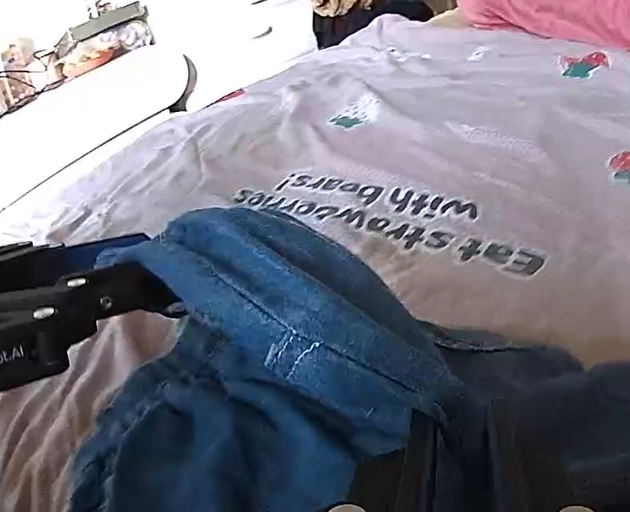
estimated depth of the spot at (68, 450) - 263 millimeters
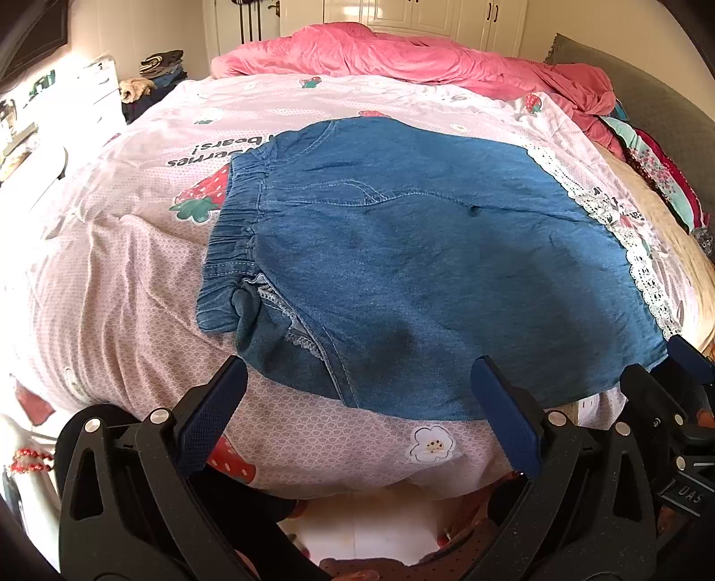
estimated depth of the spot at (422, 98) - 505 millimeters
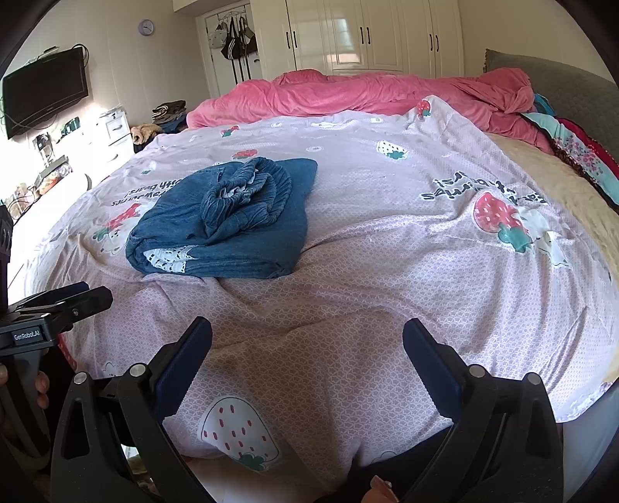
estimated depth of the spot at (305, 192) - 284 millimeters
